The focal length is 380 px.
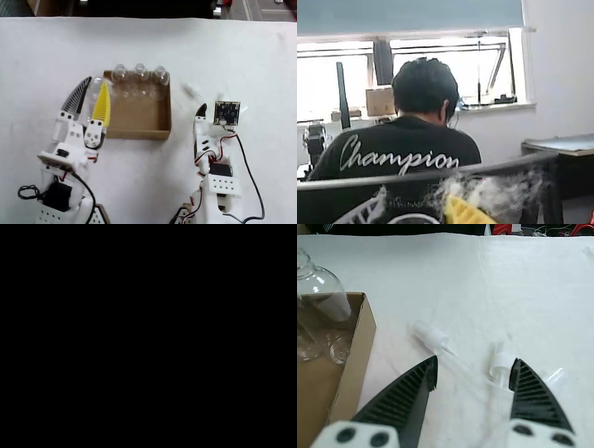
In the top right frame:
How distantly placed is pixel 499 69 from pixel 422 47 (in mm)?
506

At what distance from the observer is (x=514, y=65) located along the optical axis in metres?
2.324

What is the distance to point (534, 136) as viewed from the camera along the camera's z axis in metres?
2.331

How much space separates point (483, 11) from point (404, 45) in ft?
1.644

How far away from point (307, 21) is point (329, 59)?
0.238m

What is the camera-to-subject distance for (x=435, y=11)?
2.146 metres

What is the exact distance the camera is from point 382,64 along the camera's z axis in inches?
84.38

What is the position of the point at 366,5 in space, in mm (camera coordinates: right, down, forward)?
(-433, -579, 2039)

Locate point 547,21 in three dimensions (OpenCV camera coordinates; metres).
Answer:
(0.615, -0.550, 2.356)

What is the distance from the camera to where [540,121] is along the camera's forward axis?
2.344 meters

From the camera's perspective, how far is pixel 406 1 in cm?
209.6

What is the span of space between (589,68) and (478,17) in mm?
791

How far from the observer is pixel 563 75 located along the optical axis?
239.1 cm

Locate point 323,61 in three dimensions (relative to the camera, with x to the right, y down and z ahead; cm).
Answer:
(-68.5, -28.5, 207.1)

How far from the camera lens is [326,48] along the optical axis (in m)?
2.085

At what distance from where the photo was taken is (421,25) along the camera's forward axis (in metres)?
2.129

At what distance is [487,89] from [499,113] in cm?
18.5

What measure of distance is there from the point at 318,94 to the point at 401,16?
63.7 centimetres
